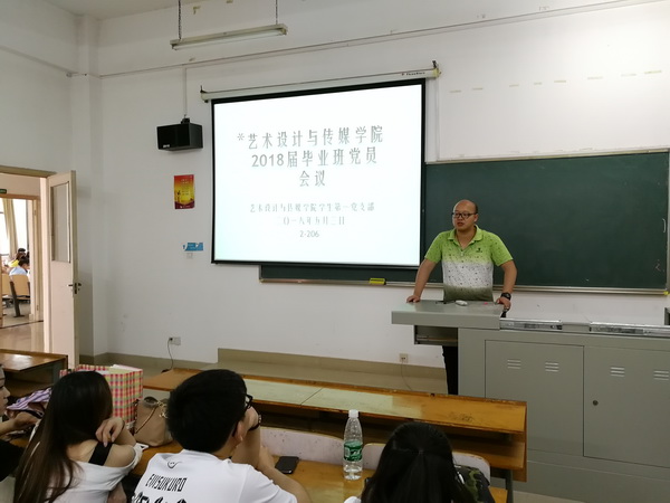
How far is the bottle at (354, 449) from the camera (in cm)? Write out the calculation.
Edge pixels: (354, 409), (352, 480)
Actual size ≈ 24.5 cm
Size in the image = √((354 - 352)² + (480 - 409)²) = 71 px
Focal length ≈ 520 px
Distance = focal length · actual size / size in the image = 520 · 24.5 / 71 = 179.4 cm
